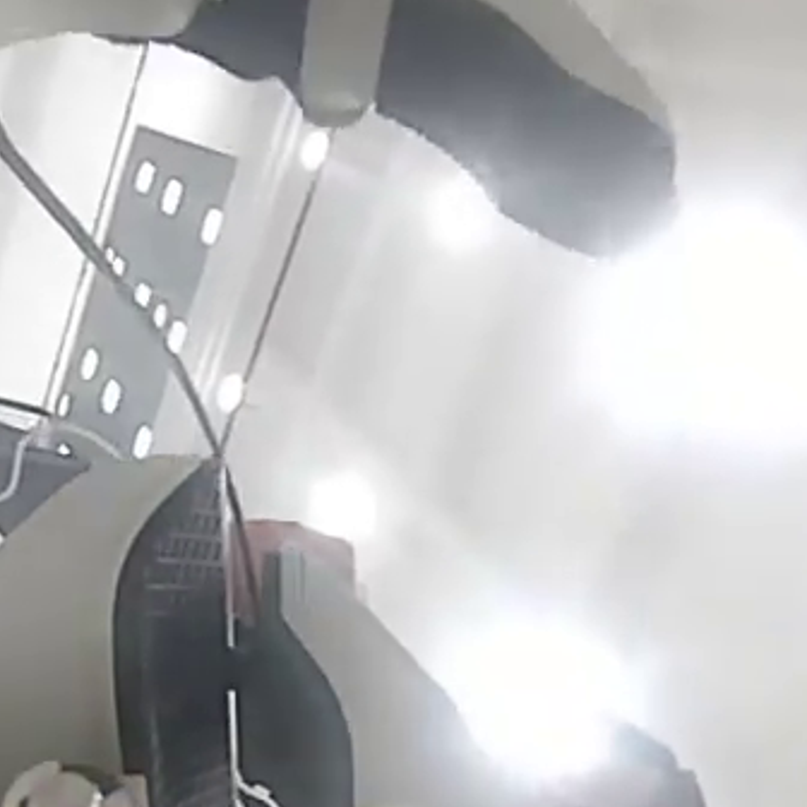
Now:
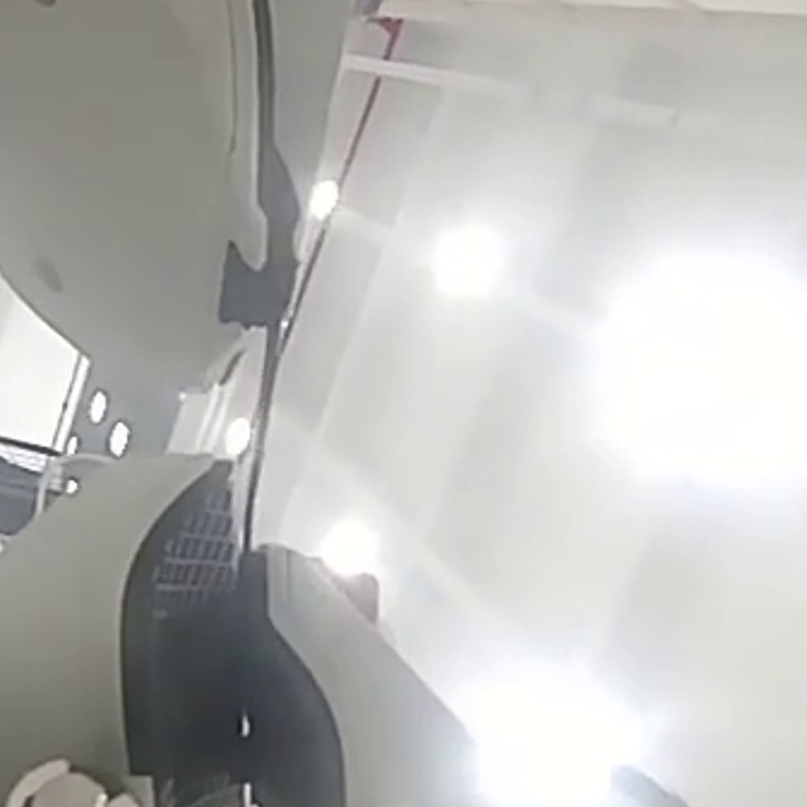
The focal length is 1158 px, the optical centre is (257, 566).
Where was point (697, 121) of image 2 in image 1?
[689, 67]
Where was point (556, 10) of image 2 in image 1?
out of view
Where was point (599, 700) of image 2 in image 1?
[590, 651]
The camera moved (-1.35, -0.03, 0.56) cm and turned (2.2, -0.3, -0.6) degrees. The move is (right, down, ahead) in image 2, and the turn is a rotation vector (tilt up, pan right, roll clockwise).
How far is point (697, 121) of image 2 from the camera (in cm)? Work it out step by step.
Same point in image 1: (689, 67)
Lens distortion: too large to triangulate
Depth by eye: about 620.4 cm
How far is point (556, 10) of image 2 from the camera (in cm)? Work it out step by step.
Same point in image 1: out of view, so can't triangulate
Depth by eye: about 700.6 cm
